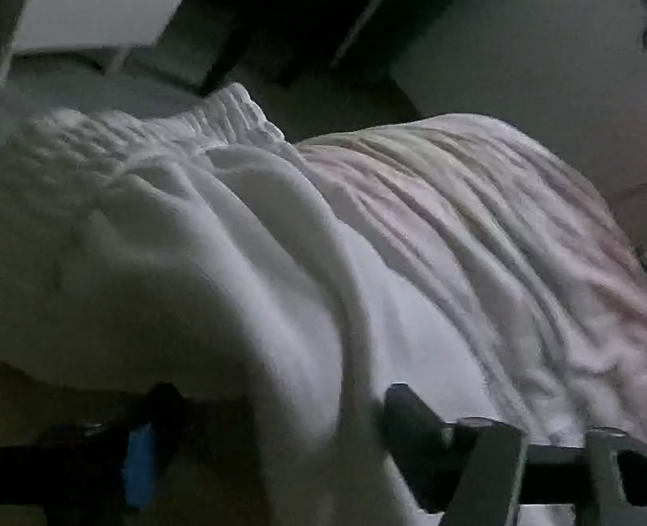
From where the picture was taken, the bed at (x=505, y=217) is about 0.52 metres away.
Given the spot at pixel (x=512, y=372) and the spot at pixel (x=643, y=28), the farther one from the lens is the spot at pixel (x=643, y=28).
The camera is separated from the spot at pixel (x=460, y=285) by 0.42 metres.
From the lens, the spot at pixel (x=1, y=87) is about 1.01 metres away.
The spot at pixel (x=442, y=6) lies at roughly 1.72 metres from the camera.
